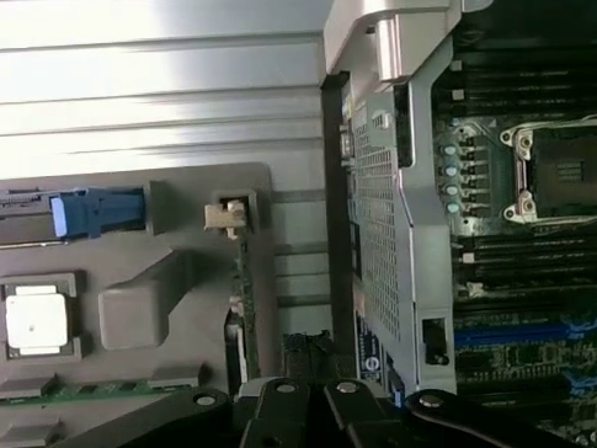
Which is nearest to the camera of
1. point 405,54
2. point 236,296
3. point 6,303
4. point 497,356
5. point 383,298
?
point 405,54

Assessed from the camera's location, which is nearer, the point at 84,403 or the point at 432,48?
the point at 432,48

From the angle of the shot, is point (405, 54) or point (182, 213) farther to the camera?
point (182, 213)

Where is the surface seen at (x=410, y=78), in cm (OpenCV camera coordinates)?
(4.9, -6.4, 21.0)

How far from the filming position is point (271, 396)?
104mm

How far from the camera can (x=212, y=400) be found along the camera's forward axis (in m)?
0.10

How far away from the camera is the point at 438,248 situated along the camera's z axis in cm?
20.4

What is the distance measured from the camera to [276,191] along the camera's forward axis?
36.8 cm

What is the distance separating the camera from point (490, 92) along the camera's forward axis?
0.35 m

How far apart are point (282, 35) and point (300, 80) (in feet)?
0.12

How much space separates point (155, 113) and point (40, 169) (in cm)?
9.7

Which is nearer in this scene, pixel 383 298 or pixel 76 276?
pixel 383 298

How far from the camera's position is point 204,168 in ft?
1.18

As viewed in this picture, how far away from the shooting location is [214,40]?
35.7 cm

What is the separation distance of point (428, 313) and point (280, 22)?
0.25 metres

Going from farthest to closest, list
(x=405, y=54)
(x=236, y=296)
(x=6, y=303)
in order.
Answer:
(x=6, y=303) → (x=236, y=296) → (x=405, y=54)

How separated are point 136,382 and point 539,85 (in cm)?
36.8

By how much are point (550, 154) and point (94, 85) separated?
34.3 centimetres

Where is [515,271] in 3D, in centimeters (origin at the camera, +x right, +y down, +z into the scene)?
(15.9, 3.5, 36.0)

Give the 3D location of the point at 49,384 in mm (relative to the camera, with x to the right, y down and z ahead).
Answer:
(-181, 117, 351)

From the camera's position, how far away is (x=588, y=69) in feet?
1.15

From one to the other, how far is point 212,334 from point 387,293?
165 mm

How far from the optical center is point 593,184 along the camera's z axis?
359 millimetres
